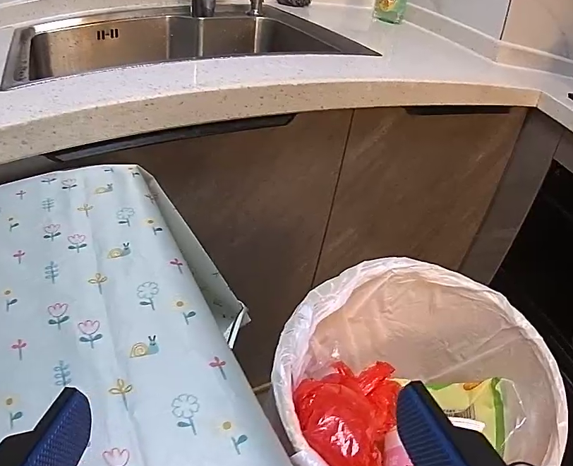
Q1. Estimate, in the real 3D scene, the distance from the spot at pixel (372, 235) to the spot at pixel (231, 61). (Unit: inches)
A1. 16.6 in

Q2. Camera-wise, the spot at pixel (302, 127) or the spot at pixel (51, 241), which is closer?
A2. the spot at pixel (51, 241)

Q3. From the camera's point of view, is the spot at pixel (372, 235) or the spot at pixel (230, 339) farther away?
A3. the spot at pixel (372, 235)

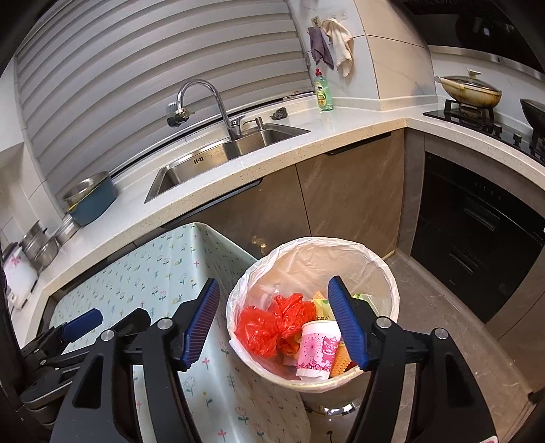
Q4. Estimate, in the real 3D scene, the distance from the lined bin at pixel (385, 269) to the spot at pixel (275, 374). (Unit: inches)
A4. 8.2 in

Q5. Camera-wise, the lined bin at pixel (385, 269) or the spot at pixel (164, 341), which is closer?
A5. the spot at pixel (164, 341)

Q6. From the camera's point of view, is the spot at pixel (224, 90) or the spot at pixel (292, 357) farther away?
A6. the spot at pixel (224, 90)

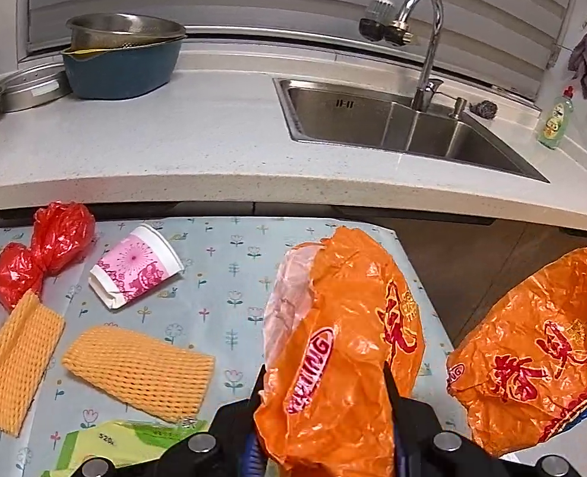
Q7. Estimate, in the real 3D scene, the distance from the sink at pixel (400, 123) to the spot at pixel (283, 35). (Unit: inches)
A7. 15.8 in

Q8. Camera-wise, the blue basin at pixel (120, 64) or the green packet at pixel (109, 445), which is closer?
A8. the green packet

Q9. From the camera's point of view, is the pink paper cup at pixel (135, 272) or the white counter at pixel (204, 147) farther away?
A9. the white counter

